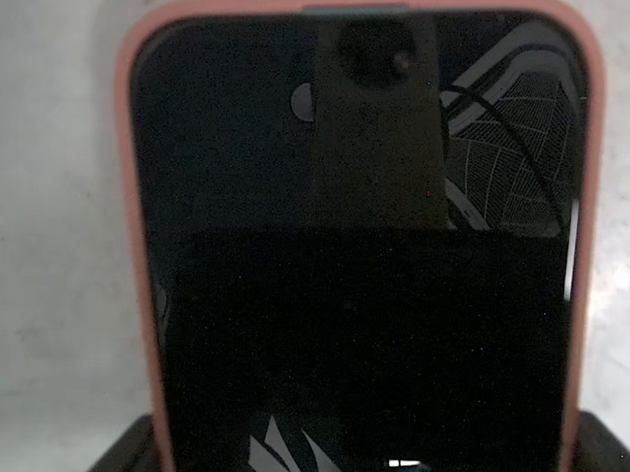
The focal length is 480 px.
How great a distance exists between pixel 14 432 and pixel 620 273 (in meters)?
0.13

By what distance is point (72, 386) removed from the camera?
10.8 centimetres

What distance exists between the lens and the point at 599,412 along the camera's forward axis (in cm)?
9.5

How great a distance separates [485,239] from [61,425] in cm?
9.5

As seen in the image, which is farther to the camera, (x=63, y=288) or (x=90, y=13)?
(x=63, y=288)

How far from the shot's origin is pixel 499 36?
0.07m

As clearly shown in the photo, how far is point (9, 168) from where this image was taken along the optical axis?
0.09 meters

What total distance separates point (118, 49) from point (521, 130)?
6.7 cm

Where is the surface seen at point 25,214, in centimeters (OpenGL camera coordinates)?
(-5.3, 0.5, -9.3)

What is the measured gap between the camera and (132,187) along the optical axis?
8.1cm

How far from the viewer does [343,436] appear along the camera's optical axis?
0.09 meters

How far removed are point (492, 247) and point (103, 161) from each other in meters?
0.07

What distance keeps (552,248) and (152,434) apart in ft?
0.24

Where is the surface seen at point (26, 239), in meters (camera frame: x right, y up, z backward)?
(-0.053, 0.000, -0.095)

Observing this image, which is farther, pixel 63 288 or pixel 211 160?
pixel 63 288

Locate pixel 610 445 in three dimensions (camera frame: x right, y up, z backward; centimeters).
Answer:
(4.7, -3.1, -7.8)

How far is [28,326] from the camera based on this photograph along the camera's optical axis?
0.338 ft

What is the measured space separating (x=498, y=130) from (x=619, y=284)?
3.8cm

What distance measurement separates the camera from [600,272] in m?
0.09

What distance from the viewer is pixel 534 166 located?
2.92 inches
